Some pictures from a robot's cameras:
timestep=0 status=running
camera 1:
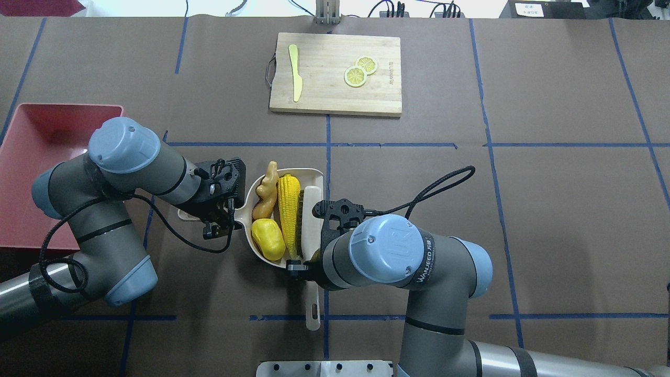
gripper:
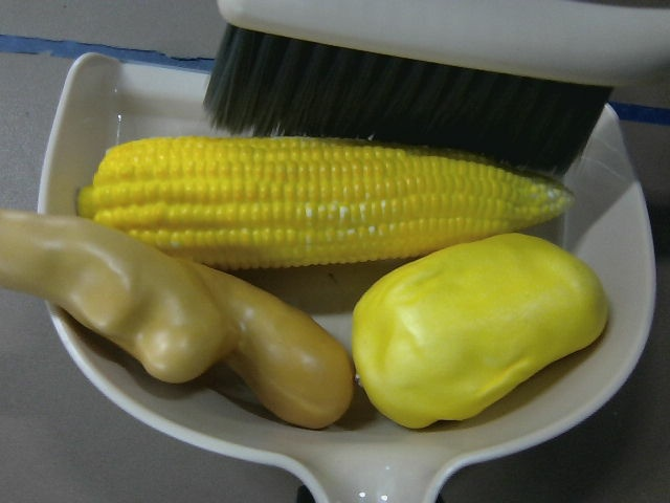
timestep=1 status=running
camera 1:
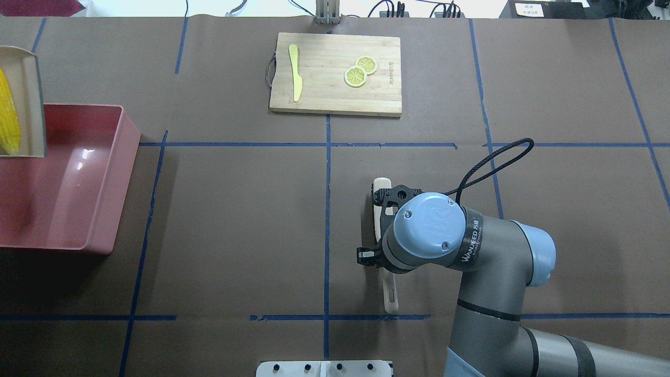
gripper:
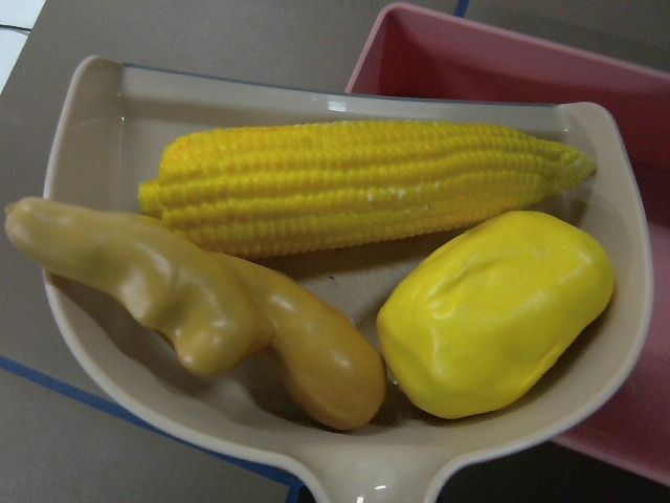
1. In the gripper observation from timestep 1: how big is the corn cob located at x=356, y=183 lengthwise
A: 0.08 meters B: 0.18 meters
B
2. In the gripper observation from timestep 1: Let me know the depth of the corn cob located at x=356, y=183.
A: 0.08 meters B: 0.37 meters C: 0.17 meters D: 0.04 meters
C
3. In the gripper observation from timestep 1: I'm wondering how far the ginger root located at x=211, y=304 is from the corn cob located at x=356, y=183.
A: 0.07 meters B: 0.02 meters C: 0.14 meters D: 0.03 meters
A
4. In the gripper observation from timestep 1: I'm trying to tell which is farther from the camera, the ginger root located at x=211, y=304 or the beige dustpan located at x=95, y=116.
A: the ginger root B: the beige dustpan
B
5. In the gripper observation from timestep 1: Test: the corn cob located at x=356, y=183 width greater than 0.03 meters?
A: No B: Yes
B
